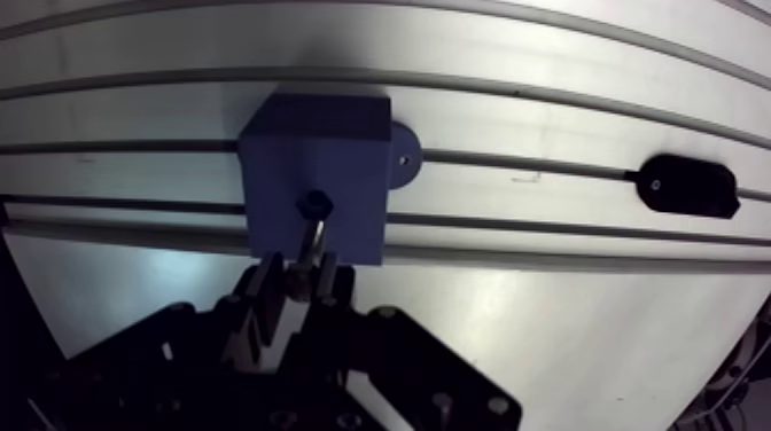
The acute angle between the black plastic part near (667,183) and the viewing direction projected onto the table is 89°.
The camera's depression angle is 60°.
